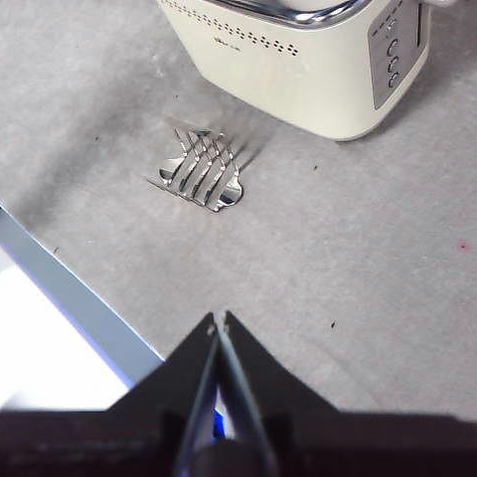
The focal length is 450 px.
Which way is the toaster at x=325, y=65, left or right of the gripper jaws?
right
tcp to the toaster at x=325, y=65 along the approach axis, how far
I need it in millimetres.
269 mm
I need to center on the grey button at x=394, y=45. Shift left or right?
right
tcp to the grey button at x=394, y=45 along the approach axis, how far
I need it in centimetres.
29.0 cm
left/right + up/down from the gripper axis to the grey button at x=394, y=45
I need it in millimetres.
140 mm to the right and 85 mm up
